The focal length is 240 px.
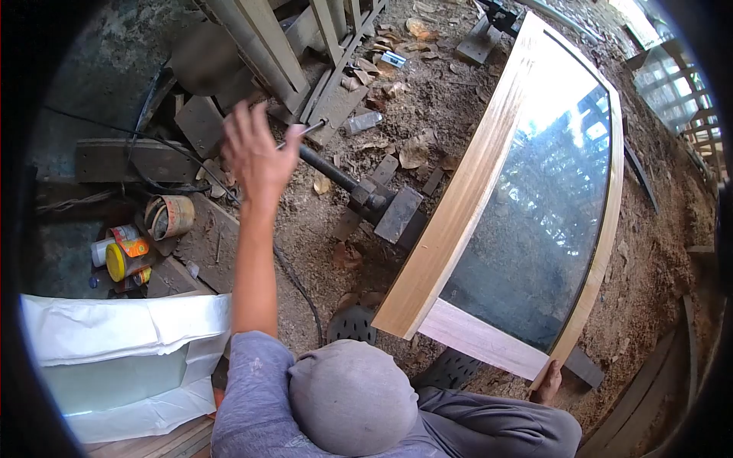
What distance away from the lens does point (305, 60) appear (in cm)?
47.1

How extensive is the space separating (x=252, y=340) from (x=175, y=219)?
36.6 cm

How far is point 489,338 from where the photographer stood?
381 millimetres

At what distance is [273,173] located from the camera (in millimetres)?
312

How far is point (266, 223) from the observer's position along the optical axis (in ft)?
1.041

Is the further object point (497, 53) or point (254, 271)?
point (497, 53)

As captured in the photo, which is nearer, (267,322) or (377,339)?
(267,322)

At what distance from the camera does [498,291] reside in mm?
391

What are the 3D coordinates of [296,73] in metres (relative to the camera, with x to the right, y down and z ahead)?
(-0.148, -0.308, 0.342)

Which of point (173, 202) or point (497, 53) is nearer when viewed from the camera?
point (173, 202)

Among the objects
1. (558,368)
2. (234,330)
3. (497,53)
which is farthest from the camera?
(497,53)

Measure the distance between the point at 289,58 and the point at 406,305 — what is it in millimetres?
479

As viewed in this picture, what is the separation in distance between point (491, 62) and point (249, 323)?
920 mm

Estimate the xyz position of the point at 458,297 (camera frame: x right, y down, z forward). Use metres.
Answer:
(0.149, 0.107, 0.394)

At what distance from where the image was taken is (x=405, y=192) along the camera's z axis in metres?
0.391

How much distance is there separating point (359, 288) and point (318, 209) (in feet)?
0.717

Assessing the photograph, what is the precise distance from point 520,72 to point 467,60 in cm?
19.6

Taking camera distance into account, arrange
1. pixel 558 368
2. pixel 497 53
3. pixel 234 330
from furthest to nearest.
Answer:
pixel 497 53 > pixel 558 368 > pixel 234 330

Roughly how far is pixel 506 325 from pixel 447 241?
0.219 m

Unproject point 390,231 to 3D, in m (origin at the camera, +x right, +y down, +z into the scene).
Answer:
(0.025, -0.010, 0.393)

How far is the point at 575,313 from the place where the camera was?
0.375 metres

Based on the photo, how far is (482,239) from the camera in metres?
0.538

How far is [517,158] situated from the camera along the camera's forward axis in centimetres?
53.2
